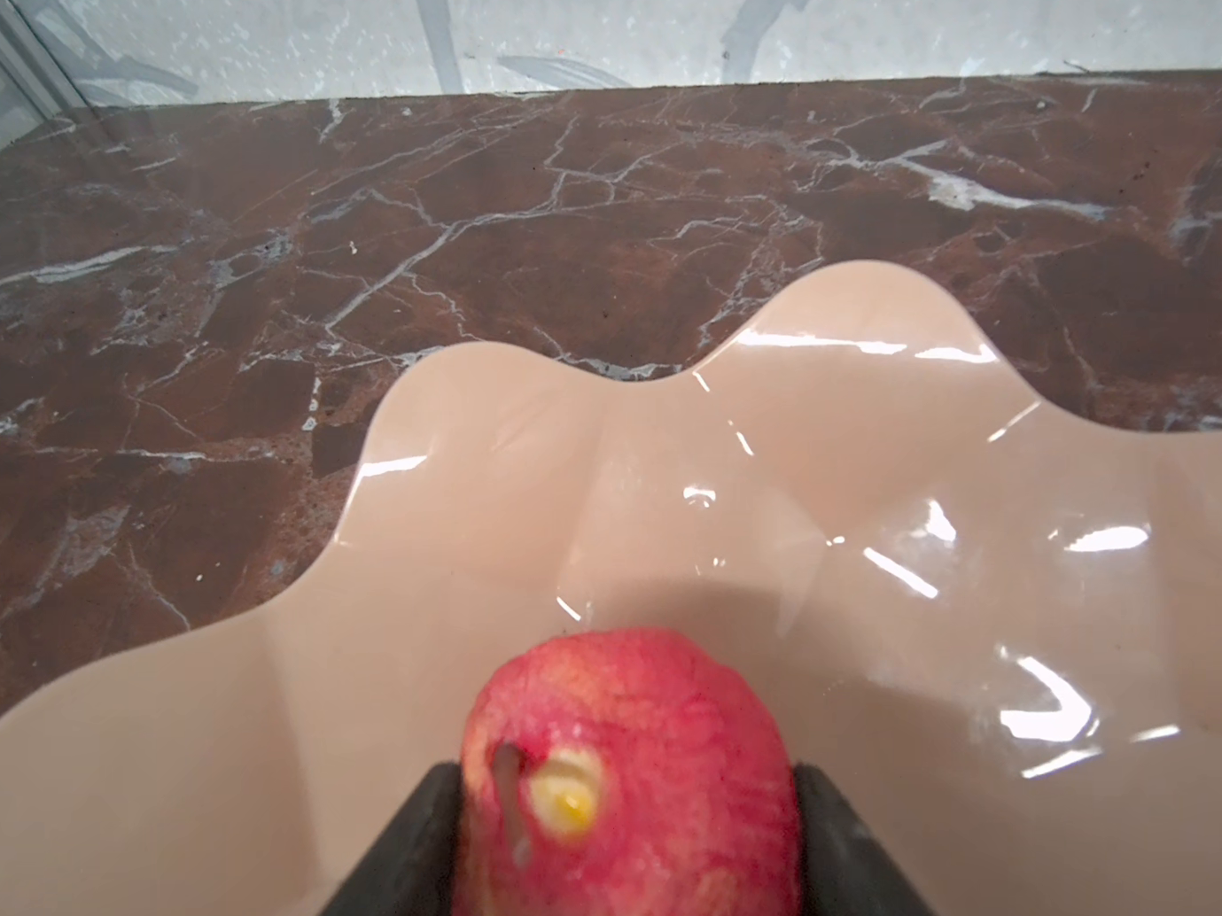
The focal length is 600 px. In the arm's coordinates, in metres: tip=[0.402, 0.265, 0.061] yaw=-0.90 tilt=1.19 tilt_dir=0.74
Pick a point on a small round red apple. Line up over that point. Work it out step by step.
Small round red apple: at (630, 803)
Going straight down, the gripper lands at: (609, 792)
Error right in the image ≈ 0.006 m
Error up in the image ≈ -0.006 m
Image right, in the arm's axes = (cos(yaw), sin(yaw)) = (cos(-0.90), sin(-0.90)) = (0.622, -0.783)
Image up, in the arm's axes = (-sin(yaw), cos(yaw)) = (0.783, 0.622)
Move = error right × image right + error up × image up = 0.006 × (0.622, -0.783) + (-0.006) × (0.783, 0.622) = (-0.001, -0.008) m
Goal = tip + move = (0.402, 0.265) + (-0.001, -0.008) = (0.401, 0.257) m
Distance to move = √((-0.001)² + (-0.008)²) = 0.008 m
Lined up already (within 0.02 m)? 0.008 < 0.02, so yes
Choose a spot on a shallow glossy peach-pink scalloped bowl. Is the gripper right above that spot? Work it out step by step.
Shallow glossy peach-pink scalloped bowl: at (1126, 659)
Going straight down, the gripper lands at: (609, 792)
Error right in the image ≈ 0.096 m
Error up in the image ≈ 0.022 m
Image right, in the arm's axes = (cos(yaw), sin(yaw)) = (cos(-0.90), sin(-0.90)) = (0.622, -0.783)
Image up, in the arm's axes = (-sin(yaw), cos(yaw)) = (0.783, 0.622)
Move = error right × image right + error up × image up = 0.096 × (0.622, -0.783) + 0.022 × (0.783, 0.622) = (0.077, -0.061) m
Goal = tip + move = (0.402, 0.265) + (0.077, -0.061) = (0.479, 0.204) m
Distance to move = √(0.077² + (-0.061)²) = 0.098 m
Lined up (within 0.02 m)? 0.098 ≥ 0.02, so no
